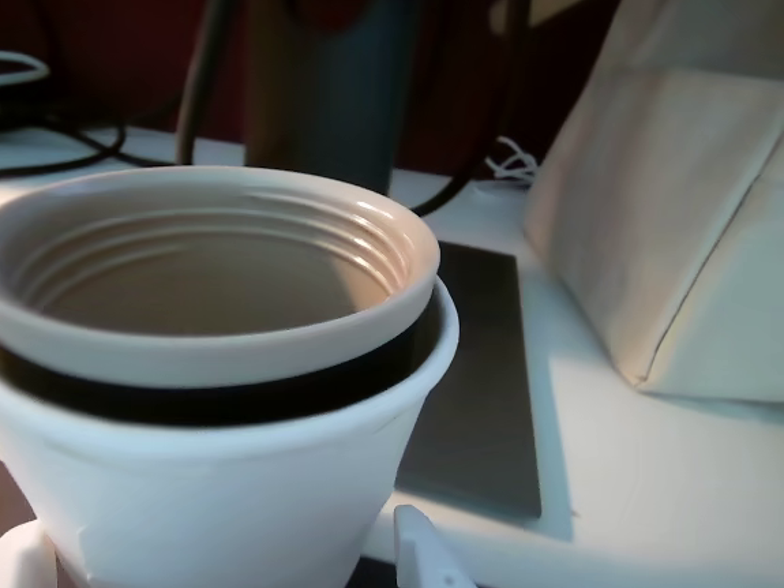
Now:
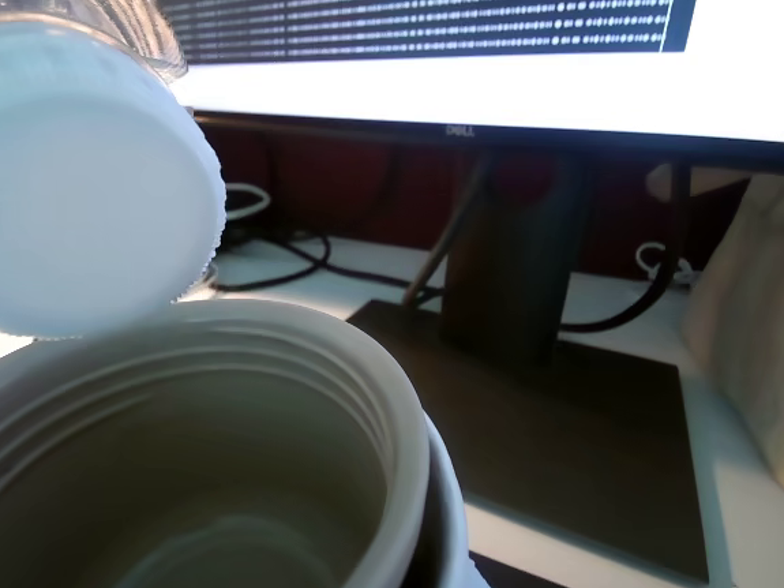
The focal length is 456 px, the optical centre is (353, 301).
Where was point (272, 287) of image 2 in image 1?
[25, 176]
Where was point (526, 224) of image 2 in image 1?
[335, 55]
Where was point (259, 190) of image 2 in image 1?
[31, 59]
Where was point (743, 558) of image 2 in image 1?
[584, 474]
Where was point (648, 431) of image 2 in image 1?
[478, 326]
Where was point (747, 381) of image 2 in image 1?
[589, 262]
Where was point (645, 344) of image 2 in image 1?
[485, 237]
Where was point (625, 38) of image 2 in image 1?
out of view
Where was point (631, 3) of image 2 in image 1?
out of view
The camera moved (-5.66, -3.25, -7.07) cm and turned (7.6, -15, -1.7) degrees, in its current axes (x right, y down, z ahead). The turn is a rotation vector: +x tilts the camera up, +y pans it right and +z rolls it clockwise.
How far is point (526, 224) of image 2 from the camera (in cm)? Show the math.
In image 1: (335, 55)
Lens distortion: small
Corrected for the turn = (335, 55) rotated by (-7.6, 15, 1.7) degrees = (460, 125)
Shift in y = 125 - 224 = -99 px
Pixels from centre = 125 - 301 = -176 px
Depth = (focal length * move down - pixels from centre * move ahead) / shift = (456 * (-3.25) - (-176) * (-7.07)) / (-99) = (-1482 - 1244.32) / (-99) = -2726.32 / (-99) = 27.5 cm
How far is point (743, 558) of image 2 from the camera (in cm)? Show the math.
In image 1: (584, 474)
Lens distortion: too large to triangulate
Depth ~ 17.8 cm
